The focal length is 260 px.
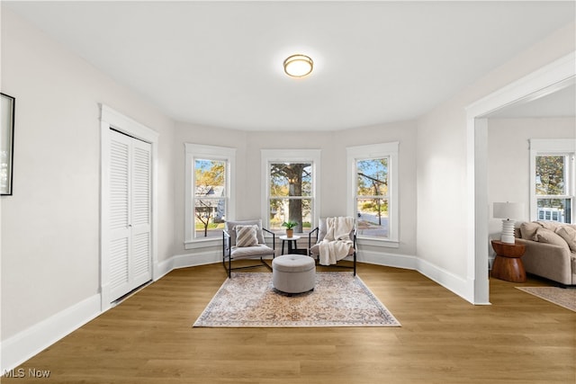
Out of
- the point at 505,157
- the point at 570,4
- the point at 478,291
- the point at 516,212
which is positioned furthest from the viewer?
the point at 505,157

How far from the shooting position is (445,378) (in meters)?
1.81

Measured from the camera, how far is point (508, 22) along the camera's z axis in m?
2.02

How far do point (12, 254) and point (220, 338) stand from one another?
5.61ft

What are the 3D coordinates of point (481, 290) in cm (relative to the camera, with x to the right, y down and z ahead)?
(226, 115, 305)

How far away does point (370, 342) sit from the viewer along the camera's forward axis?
2250mm

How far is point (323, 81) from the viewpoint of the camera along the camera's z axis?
3025 millimetres

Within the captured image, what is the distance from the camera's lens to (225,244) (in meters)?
4.59

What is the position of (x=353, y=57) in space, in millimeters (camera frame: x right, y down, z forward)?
(620, -1283, 2488)

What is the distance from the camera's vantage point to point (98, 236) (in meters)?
2.79

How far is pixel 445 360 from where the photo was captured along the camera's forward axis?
2004mm

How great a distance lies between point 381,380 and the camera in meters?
1.79

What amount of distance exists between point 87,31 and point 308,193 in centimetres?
401

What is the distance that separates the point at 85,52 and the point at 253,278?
334cm

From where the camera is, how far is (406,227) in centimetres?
460

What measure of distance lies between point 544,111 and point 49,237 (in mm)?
6585

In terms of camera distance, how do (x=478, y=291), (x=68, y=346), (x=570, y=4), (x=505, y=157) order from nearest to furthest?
(x=570, y=4), (x=68, y=346), (x=478, y=291), (x=505, y=157)

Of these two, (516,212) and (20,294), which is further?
(516,212)

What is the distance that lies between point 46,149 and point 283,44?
2.20 m

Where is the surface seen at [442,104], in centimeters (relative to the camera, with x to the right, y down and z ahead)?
(220, -125, 374)

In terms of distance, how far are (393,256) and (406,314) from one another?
2.01 metres

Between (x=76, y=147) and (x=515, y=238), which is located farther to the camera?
(x=515, y=238)
